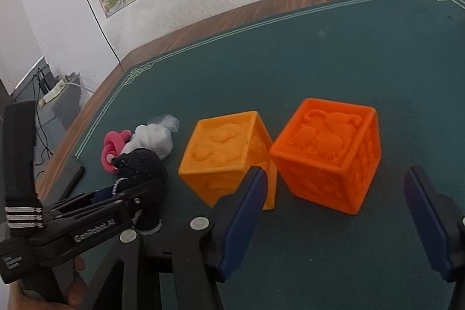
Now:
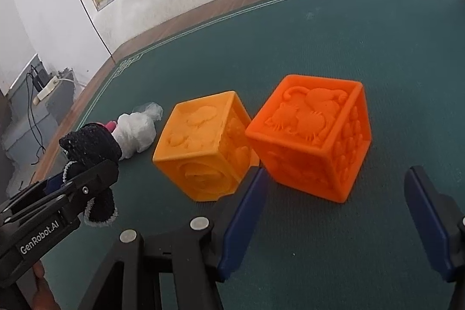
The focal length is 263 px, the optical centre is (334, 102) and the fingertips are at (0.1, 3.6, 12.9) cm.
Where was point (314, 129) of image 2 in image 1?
[333, 149]
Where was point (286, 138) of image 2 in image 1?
[307, 157]
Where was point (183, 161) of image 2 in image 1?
[209, 175]
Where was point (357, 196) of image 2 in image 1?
[368, 208]
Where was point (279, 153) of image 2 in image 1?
[300, 170]
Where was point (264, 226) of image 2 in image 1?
[283, 234]
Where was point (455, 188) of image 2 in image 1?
[455, 196]
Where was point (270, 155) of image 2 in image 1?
[292, 171]
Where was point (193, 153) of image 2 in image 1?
[219, 168]
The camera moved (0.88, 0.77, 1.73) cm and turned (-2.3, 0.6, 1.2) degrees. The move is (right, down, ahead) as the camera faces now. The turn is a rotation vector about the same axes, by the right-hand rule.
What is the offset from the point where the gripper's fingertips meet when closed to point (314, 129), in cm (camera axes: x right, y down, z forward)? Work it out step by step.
Match in image 1: (333, 149)
Lens distortion: small
With the camera's turn undone = (333, 149) rotated by (2.3, -0.6, -1.2) degrees = (331, 138)
Disparity in x = 331 - 314 = 17 px
Pixels from centre = 331 - 334 = -3 px
Depth = (focal length * move right - pixels from centre * move ahead) / disparity = (263 * 0.88 - (-3) * 1.73) / 17 = (231.44 - (-5.19)) / 17 = 236.63 / 17 = 13.9 cm
Right of the camera = (x - centre x) * depth / focal length = (314 - 334) * 13.9 / 263 = -1.1 cm
Down from the camera = (y - centre y) * depth / focal length = (129 - 102) * 13.9 / 263 = 1.4 cm
From the fingertips = (right, down, depth) - fingertips = (-1.1, 1.4, 13.9) - (0.1, 3.6, 12.9) = (-1.2, -2.2, 1.0) cm
Between the fingers? no
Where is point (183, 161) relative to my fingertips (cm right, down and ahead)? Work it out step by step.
Match in image 1: (209, 175)
Lens distortion: too large to triangulate
Estimated depth ~ 13.7 cm
Right of the camera ~ -9.1 cm
Down from the camera ~ 3.5 cm
From the fingertips = (right, down, depth) - fingertips = (-9.1, 3.5, 13.7) - (0.1, 3.6, 12.9) = (-9.2, -0.1, 0.8) cm
Between the fingers? no
